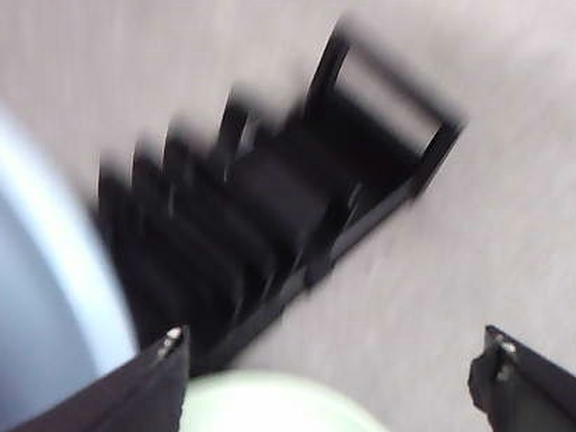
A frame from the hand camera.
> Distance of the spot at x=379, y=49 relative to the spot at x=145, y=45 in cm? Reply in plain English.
They're about 20.8 cm apart.
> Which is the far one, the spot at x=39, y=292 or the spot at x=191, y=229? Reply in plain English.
The spot at x=191, y=229, I'd say.
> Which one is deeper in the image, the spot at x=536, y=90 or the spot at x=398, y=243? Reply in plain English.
The spot at x=536, y=90, I'd say.
